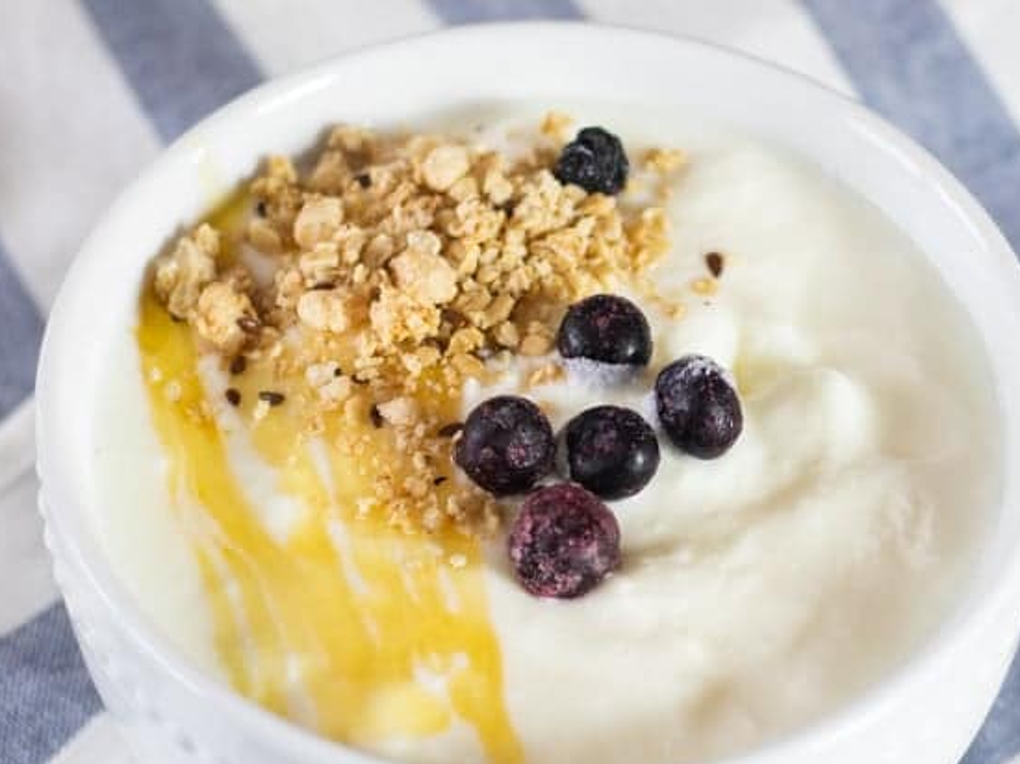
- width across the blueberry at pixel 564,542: 1.4 cm
